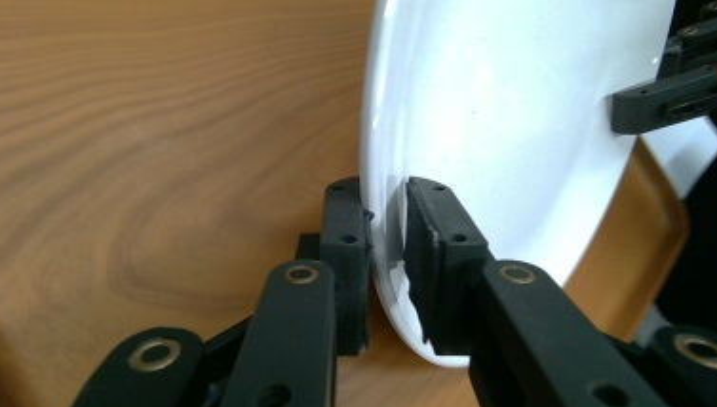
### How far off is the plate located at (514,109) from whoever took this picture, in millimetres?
Approx. 178 mm

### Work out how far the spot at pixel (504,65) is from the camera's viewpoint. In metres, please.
Approx. 0.166 m

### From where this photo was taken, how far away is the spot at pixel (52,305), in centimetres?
Approx. 10.6 cm

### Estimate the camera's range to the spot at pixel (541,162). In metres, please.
Approx. 0.199 m

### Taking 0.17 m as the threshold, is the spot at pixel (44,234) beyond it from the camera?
No

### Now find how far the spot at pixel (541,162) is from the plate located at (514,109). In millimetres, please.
Approx. 37 mm

